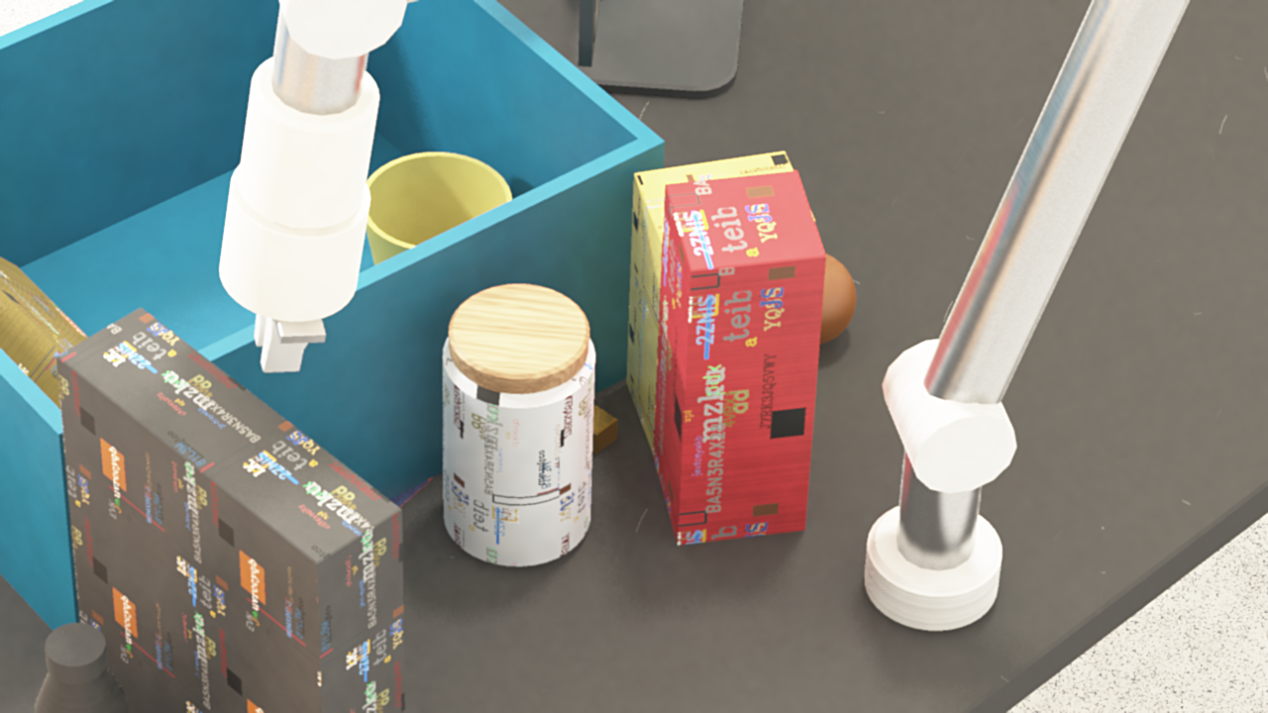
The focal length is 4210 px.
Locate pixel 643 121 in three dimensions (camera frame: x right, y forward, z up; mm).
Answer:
(6, 2644, 148)

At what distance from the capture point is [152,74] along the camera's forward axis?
2501mm

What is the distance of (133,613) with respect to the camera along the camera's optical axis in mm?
2160

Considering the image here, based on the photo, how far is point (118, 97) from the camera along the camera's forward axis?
249.4 cm

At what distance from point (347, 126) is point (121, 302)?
552 millimetres

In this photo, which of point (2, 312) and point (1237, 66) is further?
point (1237, 66)

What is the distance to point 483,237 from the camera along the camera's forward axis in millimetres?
2310

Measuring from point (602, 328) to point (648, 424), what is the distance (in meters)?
0.06

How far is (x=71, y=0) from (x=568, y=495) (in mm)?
1659

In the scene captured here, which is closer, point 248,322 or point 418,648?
point 418,648

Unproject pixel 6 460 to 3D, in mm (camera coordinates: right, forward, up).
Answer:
(-336, 2257, -56)

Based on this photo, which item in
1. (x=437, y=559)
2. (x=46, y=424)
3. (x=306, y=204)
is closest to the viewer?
(x=306, y=204)

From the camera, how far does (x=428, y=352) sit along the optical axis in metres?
2.34

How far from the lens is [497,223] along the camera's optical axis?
231.1cm

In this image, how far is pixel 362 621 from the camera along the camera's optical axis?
2038mm

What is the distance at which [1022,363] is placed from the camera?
2488mm

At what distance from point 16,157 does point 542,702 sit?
0.47 meters
